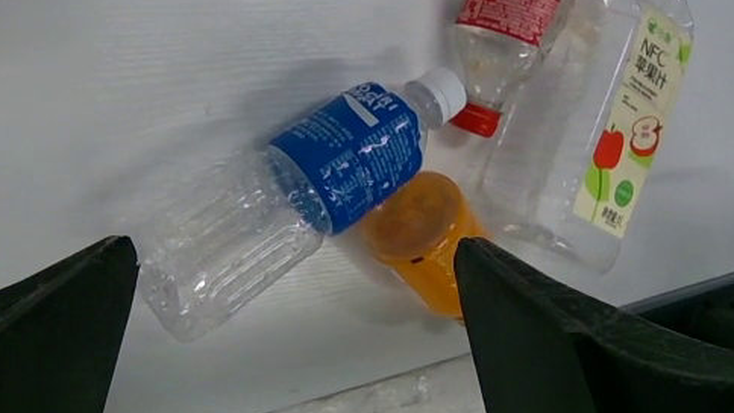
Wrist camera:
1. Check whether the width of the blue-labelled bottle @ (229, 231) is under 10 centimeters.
yes
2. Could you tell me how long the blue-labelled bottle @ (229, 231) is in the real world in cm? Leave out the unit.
20.9
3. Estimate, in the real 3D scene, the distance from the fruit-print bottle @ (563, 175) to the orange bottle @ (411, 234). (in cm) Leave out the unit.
10.1
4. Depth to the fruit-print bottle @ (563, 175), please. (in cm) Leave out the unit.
35.0
